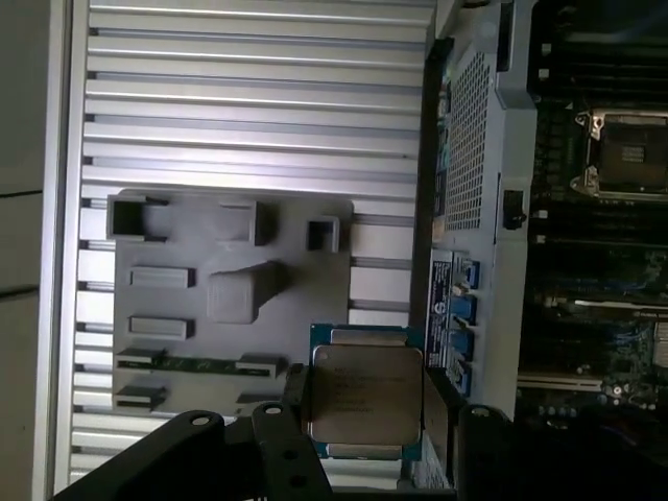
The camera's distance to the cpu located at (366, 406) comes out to 16 centimeters.
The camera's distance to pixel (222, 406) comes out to 38 centimeters.
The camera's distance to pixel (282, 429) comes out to 10 centimeters.
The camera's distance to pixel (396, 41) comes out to 37 centimeters.
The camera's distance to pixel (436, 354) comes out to 36 centimeters.
